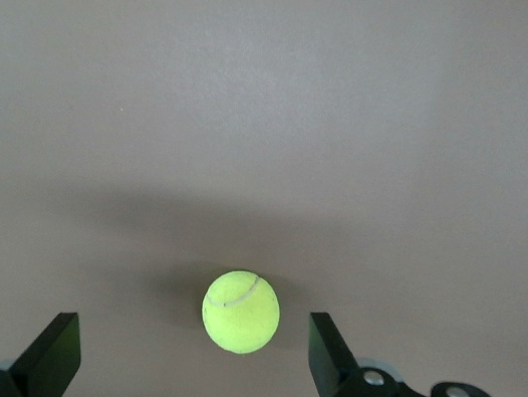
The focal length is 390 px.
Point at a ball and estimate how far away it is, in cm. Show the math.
Pixel: (239, 311)
Edges: (205, 294), (277, 330)
Size in pixels = sqrt((277 - 205)**2 + (330 - 294)**2) = 80 px
Physical size ~ 6.7 cm
Distance from the camera = focal length * physical size / size in pixels = 390 * 6.7 / 80 = 32.7 cm
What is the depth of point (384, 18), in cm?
33.3
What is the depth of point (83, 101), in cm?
34.7
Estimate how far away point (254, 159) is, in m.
0.348
